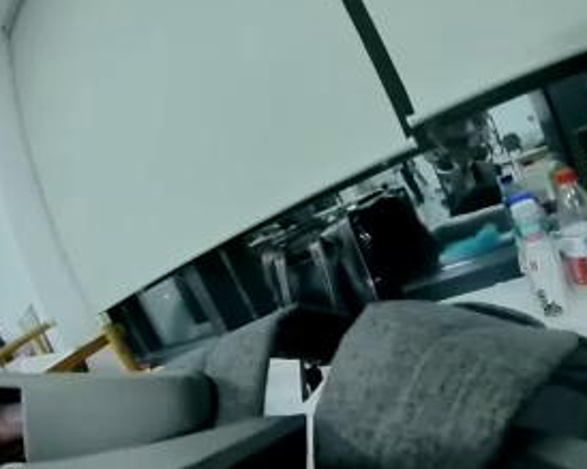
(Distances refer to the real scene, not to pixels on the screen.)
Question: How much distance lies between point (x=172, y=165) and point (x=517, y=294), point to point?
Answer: They're about 93.6 cm apart.

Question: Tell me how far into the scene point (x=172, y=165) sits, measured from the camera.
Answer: Point (x=172, y=165) sits about 93.8 cm away.

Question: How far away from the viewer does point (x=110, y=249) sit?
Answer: Approximately 126.7 cm.

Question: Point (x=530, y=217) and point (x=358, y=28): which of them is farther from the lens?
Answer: Point (x=358, y=28) sits farther back.

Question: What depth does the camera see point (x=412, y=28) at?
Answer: Maybe 51.8 cm.

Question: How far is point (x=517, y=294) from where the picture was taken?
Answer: It's roughly 51.7 cm from the lens.

